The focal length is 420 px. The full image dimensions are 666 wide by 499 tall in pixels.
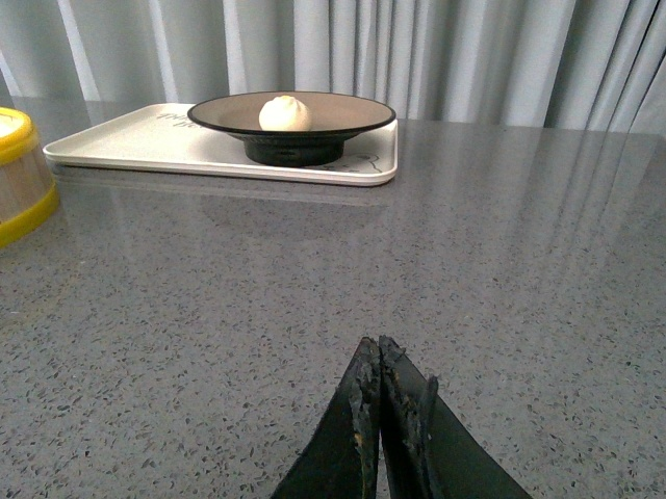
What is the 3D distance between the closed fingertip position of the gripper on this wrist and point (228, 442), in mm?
95

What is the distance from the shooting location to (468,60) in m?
0.623

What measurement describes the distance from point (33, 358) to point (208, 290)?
0.301 ft

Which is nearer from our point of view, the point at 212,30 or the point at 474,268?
the point at 474,268

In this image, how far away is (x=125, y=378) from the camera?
0.623ft

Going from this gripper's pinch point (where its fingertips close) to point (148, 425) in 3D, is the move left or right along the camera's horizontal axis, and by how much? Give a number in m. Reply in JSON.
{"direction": "left", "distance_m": 0.084}

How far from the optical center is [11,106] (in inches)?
27.56

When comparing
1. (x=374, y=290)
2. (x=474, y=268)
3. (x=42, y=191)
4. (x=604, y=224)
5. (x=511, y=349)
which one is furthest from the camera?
(x=604, y=224)

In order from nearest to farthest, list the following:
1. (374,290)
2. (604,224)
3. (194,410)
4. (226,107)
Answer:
(194,410) < (374,290) < (604,224) < (226,107)

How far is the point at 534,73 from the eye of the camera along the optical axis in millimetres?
622

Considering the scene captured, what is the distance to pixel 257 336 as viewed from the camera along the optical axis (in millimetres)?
217

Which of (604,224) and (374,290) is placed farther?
(604,224)

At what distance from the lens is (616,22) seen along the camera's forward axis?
56.2 cm

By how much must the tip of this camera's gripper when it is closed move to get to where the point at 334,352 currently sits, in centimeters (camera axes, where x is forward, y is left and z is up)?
(10.8, 0.7, -2.7)

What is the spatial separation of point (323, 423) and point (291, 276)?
201 millimetres

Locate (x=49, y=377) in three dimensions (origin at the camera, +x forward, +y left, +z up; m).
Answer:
(0.190, 0.131, -0.057)

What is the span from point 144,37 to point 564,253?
0.718 meters

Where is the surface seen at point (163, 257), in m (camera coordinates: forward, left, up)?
(0.285, 0.117, -0.002)

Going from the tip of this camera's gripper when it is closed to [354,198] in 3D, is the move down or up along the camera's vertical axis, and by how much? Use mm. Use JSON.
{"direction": "up", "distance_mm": 75}

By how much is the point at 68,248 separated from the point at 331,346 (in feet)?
0.688

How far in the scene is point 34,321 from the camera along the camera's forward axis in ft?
0.732

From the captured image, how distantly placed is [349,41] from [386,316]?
0.519 meters

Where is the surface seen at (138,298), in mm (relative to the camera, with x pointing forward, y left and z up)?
(242, 114, -26)

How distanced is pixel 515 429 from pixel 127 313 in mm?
204

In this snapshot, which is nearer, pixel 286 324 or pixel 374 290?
pixel 286 324

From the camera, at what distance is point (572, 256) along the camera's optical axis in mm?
302

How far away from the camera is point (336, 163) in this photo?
0.449 m
